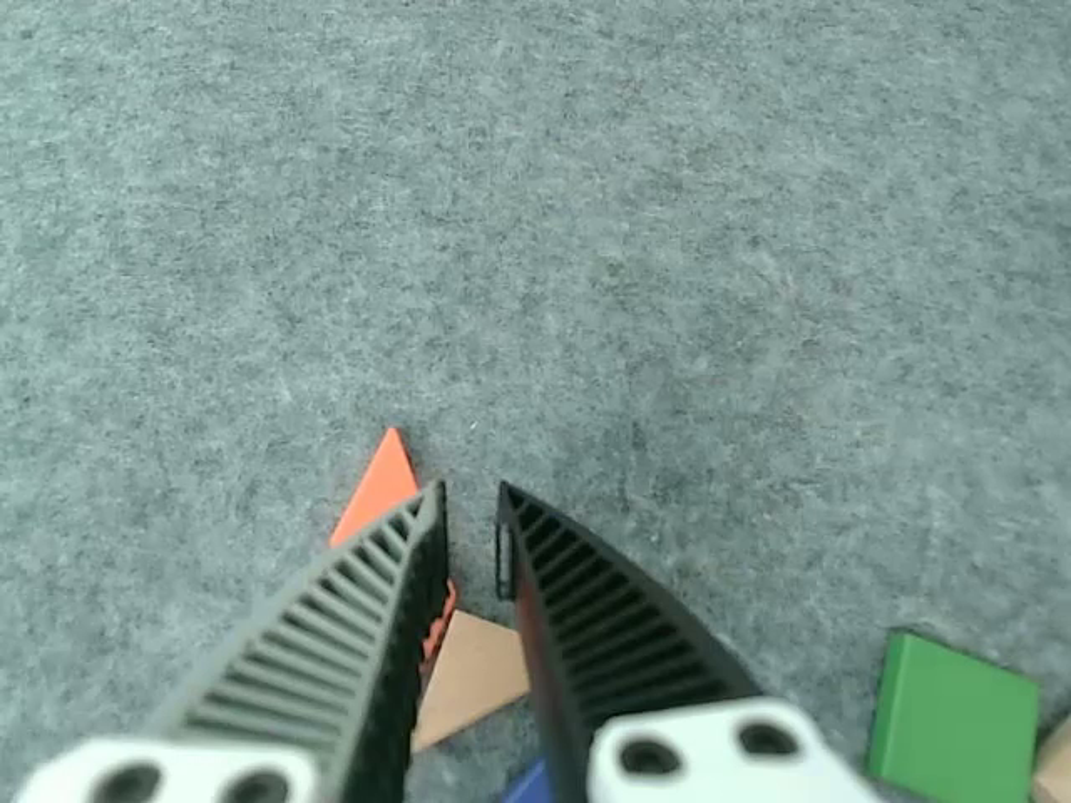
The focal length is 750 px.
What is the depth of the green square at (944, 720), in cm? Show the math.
True size ≈ 3.8 cm
Endpoints: (878, 709), (1035, 736)
Apparent size = √((1035 − 878)² + (736 − 709)²) = 159 px
Distance from the camera = focal length × true size / apparent size = 750 × 3.8 / 159 = 17.9 cm
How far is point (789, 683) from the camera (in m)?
0.189
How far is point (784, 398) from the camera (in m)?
0.221
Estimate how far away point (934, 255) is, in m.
0.246
